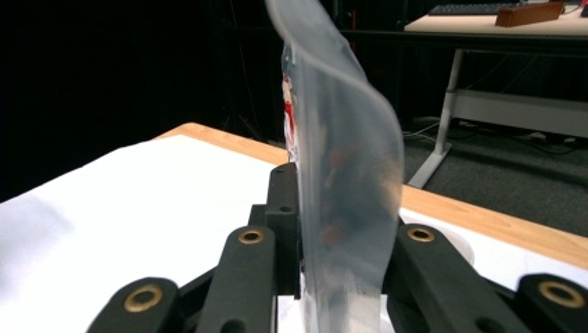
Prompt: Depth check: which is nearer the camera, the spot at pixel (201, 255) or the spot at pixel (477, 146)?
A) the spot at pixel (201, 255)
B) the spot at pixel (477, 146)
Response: A) the spot at pixel (201, 255)

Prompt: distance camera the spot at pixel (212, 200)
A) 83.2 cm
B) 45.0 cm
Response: B) 45.0 cm

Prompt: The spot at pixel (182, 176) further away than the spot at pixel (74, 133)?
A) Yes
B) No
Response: B) No

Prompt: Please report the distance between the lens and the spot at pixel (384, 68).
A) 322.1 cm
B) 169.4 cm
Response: B) 169.4 cm

